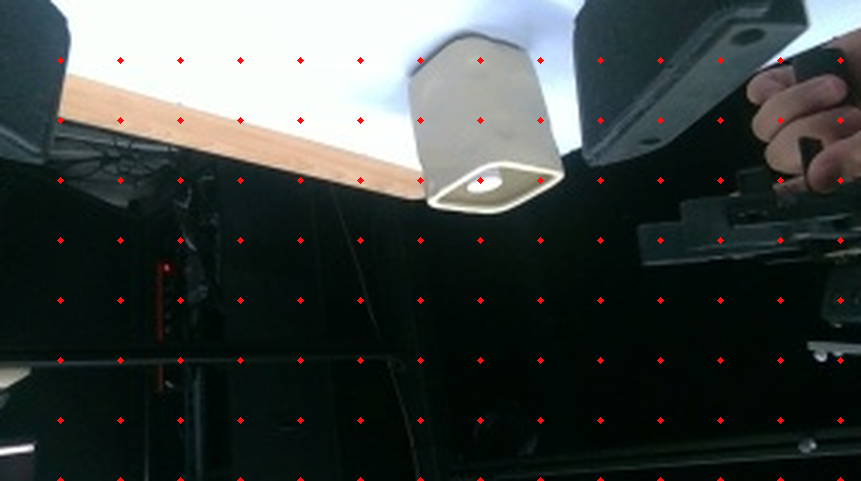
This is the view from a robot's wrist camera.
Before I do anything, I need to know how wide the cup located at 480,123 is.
95 millimetres.
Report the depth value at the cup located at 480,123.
416 millimetres.
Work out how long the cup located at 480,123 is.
139 millimetres.
